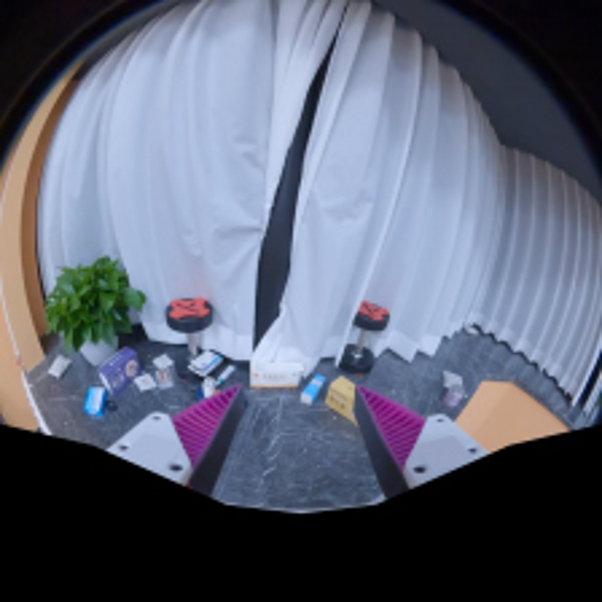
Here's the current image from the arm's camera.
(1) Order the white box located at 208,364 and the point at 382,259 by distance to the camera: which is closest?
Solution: the white box located at 208,364
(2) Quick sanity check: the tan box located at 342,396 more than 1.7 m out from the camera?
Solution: no
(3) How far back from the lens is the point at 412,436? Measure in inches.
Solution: 3 in
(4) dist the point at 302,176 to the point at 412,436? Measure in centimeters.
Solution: 65 cm
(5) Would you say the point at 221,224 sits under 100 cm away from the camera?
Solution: yes
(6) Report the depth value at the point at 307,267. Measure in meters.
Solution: 0.69 m
